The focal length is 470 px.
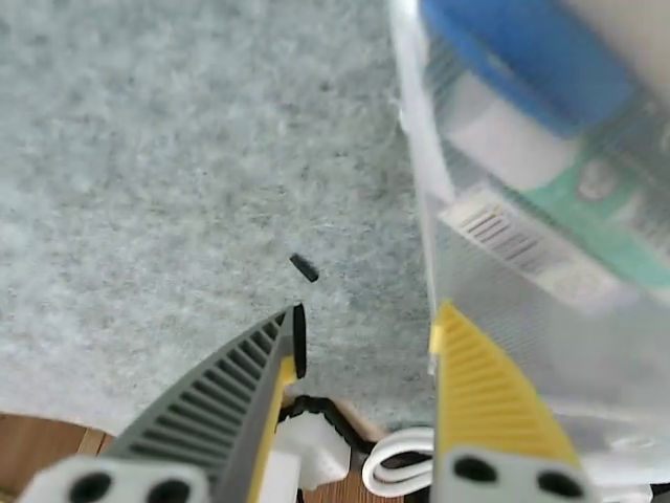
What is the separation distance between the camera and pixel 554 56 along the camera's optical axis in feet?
0.309

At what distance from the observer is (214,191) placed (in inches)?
5.21

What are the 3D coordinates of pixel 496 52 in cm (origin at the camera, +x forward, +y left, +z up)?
(9.5, -3.4, 3.9)

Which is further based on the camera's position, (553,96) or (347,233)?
(347,233)

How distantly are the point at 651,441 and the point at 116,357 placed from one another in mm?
252

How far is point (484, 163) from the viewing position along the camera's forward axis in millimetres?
114

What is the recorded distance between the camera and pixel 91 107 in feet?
0.380

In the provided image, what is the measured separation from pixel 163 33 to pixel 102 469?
0.083m

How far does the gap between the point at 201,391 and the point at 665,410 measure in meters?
0.200

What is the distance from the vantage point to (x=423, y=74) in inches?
3.95

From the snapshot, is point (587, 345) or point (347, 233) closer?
point (347, 233)

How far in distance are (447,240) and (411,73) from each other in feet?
0.166

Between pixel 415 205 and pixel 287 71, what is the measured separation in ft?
0.160

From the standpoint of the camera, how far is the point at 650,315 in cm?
15.1

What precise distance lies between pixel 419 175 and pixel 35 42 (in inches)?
3.65

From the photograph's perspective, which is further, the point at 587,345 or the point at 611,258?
the point at 587,345

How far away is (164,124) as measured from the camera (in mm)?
117

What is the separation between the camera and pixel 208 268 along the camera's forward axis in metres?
0.160

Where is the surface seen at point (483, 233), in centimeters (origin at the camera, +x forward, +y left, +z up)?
(12.9, -4.2, 0.4)

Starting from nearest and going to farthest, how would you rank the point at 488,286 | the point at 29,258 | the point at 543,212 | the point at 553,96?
the point at 553,96
the point at 543,212
the point at 488,286
the point at 29,258

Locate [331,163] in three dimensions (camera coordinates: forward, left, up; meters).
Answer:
(0.121, -0.001, 0.021)

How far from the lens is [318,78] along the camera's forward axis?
0.104 m

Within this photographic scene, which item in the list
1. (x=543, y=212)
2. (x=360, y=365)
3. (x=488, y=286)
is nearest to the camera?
(x=543, y=212)
